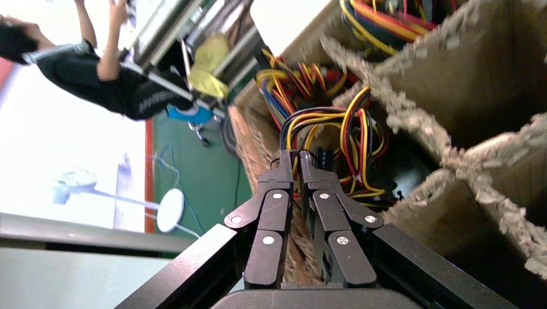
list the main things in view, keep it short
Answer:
Gripper, coloured wires, cardboard compartments, person, green floor
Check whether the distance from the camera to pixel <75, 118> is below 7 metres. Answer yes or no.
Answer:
Yes.
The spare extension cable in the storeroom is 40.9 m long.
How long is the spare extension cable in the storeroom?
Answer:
40.9 m
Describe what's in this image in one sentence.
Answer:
A black gripper reaches toward bundles of multicoloured wires in a cardboard bin with rough-edged dividers, with a person in dark clothes in the background at upper left.
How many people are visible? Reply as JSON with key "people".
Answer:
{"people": 1}
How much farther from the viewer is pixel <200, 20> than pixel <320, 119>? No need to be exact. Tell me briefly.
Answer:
How much farther pixel <200, 20> is than pixel <320, 119> from the camera: 1.8 metres.
